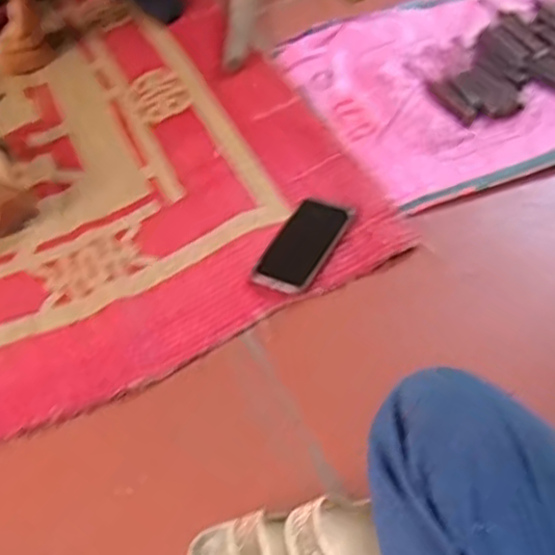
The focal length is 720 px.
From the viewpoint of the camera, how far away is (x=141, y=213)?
0.972 metres

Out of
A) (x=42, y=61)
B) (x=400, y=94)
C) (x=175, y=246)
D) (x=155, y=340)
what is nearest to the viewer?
(x=155, y=340)

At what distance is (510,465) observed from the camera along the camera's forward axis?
446 mm

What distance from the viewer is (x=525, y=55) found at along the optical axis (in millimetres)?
1111

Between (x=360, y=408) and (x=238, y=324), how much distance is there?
174 millimetres

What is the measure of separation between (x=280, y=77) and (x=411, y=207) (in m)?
0.357

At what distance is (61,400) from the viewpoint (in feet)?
2.535

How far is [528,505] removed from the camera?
16.95 inches

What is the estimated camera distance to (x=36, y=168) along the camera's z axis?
1.049 meters

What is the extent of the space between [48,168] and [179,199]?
0.214m

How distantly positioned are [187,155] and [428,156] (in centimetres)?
34.1

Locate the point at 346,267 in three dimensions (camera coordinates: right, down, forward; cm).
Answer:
(8.4, -1.2, 87.0)

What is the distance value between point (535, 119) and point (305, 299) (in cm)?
45.3

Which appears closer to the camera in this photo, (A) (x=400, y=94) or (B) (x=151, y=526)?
(B) (x=151, y=526)

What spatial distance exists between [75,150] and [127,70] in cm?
21.6

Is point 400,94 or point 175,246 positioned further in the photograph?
point 400,94

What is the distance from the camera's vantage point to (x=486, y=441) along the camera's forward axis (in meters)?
0.456

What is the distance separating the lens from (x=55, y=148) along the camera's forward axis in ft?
3.510

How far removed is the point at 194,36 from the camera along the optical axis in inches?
49.55

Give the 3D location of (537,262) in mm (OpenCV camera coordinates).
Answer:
(310, -18, 853)

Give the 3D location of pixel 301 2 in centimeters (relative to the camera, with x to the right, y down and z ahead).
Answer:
(4.3, -47.9, 126.4)

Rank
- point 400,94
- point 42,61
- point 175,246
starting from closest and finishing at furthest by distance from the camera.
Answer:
point 175,246, point 400,94, point 42,61

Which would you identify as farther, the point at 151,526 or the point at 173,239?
the point at 173,239
